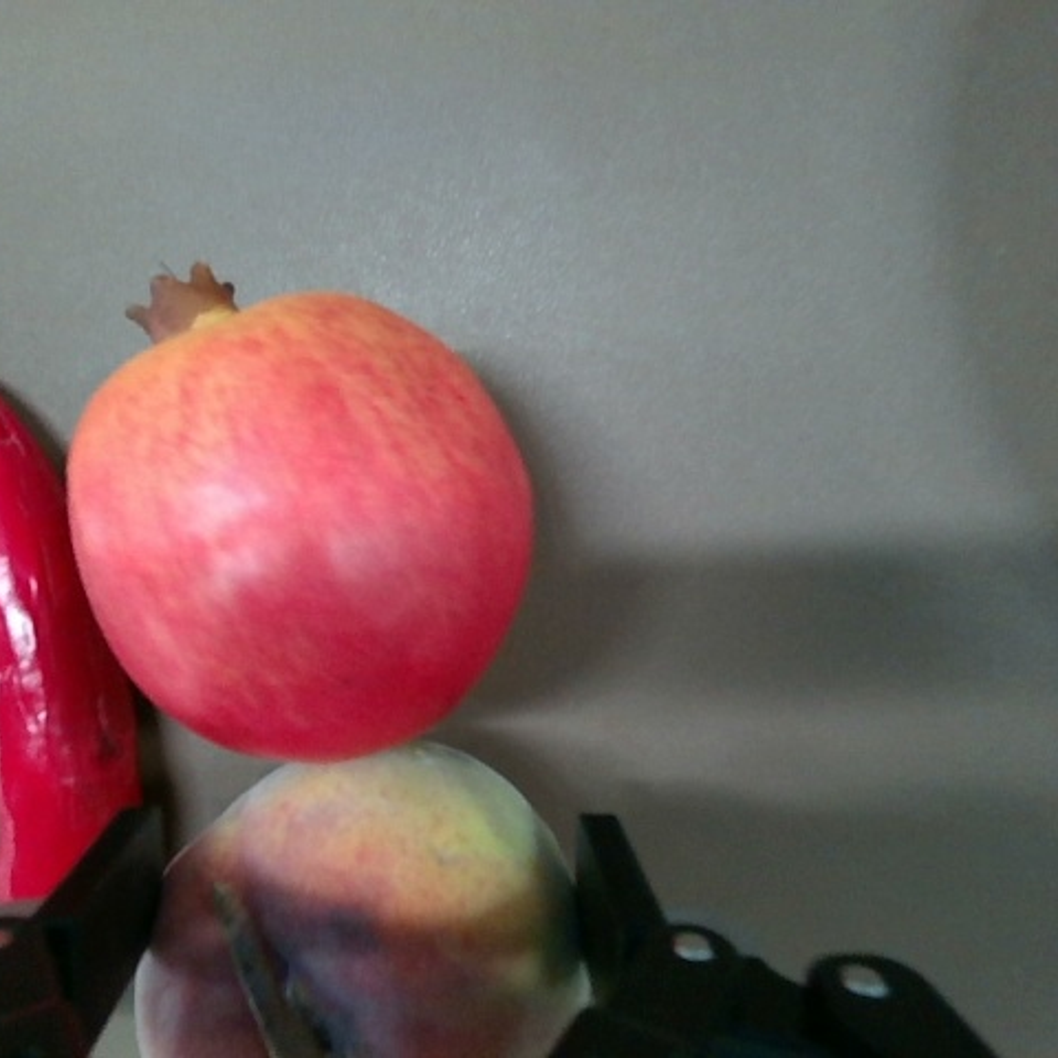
Cropping in from just one edge, from which edge, bottom or top, would the pomegranate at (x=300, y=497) survive longer than the chili pepper at (x=56, y=684)?
Bottom
After applying np.flipud to the image, which would appear lower, the chili pepper at (x=56, y=684) or the pomegranate?
The pomegranate
Pulled directly away from the camera, would the chili pepper at (x=56, y=684) lead the way ahead of the pomegranate?
Yes
Suppose the pomegranate gets packed so it sits right over the chili pepper at (x=56, y=684). In the photo, does the pomegranate move left or right?
Left
A list of the two items meant to run from right to left was accidentally written left to right. Which item heads that mistaken list, the chili pepper at (x=56, y=684) or the pomegranate?
The chili pepper
At a constant speed, which of the pomegranate or the chili pepper at (x=56, y=684) would the camera reach sooner if heading straight for it?
The pomegranate
